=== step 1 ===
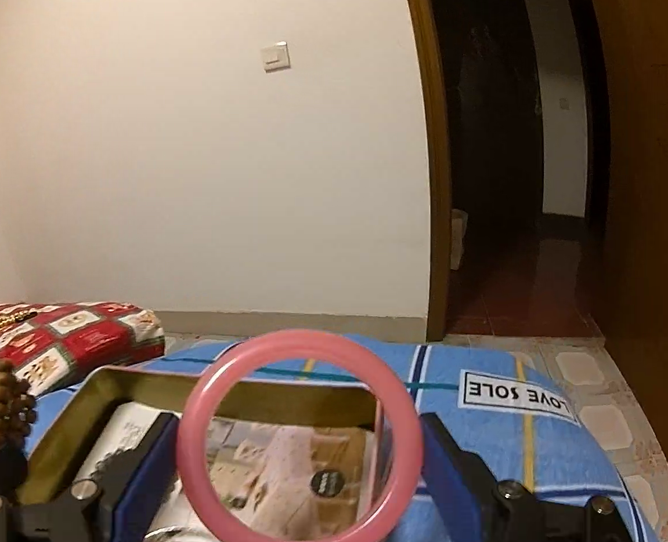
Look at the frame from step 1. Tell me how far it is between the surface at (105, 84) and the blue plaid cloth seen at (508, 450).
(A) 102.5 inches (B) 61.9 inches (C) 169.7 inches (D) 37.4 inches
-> (B)
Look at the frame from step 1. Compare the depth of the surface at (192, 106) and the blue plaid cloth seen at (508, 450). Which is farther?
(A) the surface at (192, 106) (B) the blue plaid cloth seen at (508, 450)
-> (A)
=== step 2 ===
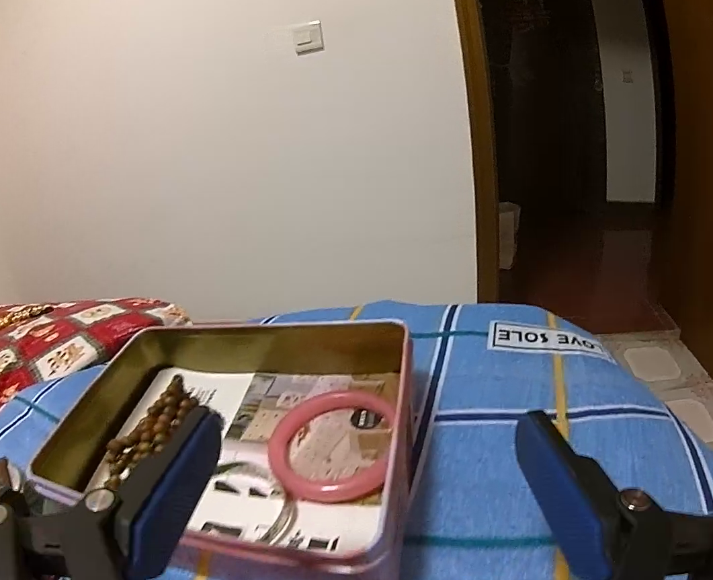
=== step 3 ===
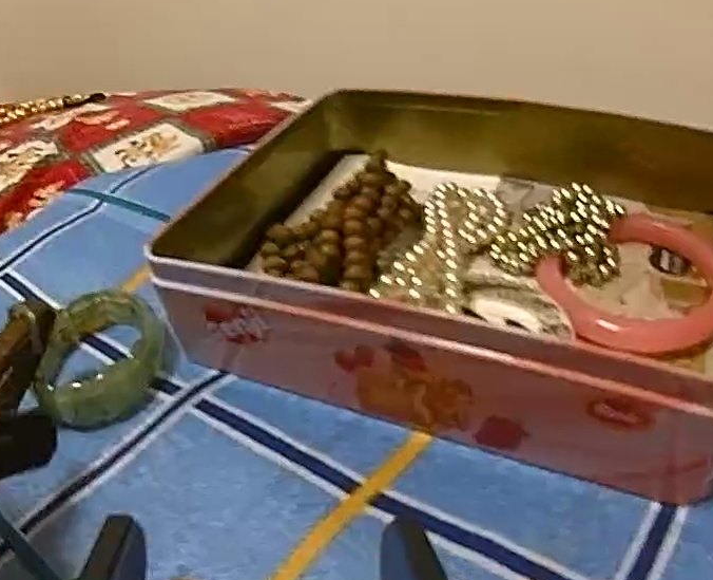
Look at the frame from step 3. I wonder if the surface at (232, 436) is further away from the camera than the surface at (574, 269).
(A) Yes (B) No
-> (B)
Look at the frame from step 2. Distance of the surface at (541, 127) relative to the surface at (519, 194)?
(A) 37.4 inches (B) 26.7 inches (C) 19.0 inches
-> (C)
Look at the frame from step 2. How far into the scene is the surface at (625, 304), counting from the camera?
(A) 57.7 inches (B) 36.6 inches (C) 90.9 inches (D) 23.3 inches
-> (A)
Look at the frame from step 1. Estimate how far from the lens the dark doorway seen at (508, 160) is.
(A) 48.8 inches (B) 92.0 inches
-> (B)
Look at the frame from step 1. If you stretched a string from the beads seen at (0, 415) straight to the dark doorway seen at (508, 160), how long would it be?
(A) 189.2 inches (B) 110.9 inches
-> (B)
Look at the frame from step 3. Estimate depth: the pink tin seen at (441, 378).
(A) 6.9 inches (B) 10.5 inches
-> (A)
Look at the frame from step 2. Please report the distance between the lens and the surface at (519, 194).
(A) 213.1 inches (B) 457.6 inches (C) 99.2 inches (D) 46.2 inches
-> (C)
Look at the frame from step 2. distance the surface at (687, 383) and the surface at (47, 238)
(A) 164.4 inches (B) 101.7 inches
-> (B)
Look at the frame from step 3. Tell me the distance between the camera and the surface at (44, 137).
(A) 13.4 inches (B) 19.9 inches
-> (B)
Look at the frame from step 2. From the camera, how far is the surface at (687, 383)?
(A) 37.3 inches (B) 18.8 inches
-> (A)
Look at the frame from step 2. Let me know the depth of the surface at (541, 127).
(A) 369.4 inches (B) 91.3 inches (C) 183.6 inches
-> (B)
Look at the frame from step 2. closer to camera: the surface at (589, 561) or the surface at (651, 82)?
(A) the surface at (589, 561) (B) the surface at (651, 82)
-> (A)
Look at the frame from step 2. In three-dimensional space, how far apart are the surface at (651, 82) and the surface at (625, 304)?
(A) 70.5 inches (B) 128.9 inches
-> (A)
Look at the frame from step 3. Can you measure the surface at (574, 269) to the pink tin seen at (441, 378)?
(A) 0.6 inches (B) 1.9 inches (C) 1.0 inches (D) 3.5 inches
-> (D)
